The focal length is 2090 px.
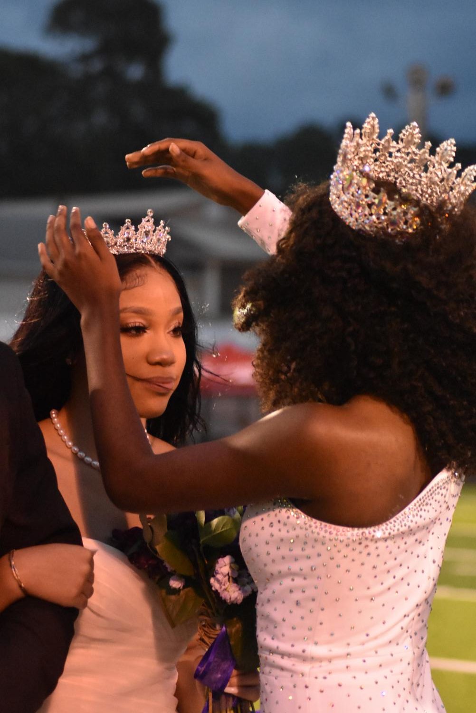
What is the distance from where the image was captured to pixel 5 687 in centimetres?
398

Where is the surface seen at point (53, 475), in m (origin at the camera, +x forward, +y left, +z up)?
(4.32, 0.38, -0.25)

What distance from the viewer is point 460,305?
4477mm

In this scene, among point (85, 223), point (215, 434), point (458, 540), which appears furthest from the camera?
point (215, 434)

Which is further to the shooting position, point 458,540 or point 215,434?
point 215,434

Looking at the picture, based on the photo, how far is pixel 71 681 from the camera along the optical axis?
18.6 ft

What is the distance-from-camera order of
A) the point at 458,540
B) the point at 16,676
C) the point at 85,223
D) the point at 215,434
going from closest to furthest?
1. the point at 16,676
2. the point at 85,223
3. the point at 458,540
4. the point at 215,434

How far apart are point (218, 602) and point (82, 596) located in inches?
44.7

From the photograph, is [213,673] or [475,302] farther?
[213,673]

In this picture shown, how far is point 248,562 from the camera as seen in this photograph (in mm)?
4844

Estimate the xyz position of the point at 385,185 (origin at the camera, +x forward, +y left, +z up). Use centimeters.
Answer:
(473, -33, 39)

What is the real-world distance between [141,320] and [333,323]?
6.13 feet

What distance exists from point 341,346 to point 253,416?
53.4 m

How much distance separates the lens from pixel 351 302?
4508 millimetres

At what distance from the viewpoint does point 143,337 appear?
20.6 ft

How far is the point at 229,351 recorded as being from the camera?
43.2 metres

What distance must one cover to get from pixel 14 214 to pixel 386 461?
2829 inches

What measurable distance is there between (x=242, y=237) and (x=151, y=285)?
6813cm

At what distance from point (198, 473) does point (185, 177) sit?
1.69 meters

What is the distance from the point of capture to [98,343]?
181 inches

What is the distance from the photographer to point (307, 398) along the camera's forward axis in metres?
4.79

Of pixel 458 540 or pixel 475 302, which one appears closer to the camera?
pixel 475 302

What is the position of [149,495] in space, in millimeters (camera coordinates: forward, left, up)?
(4449, 187, -295)
